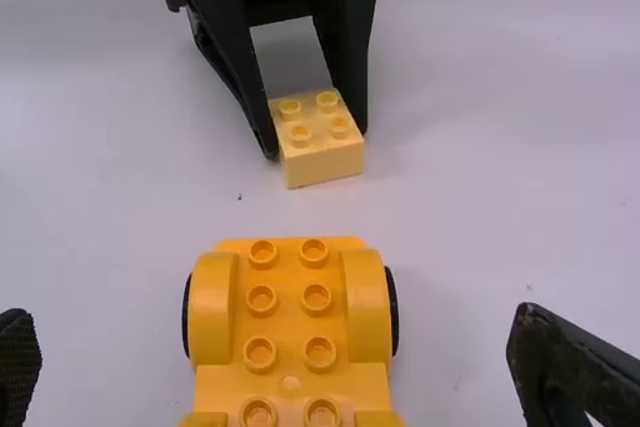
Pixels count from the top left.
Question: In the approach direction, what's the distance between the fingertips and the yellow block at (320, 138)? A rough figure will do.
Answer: Roughly 11 cm ahead of the tips.

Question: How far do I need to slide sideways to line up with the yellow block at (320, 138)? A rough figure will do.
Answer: Probably 2 cm right.

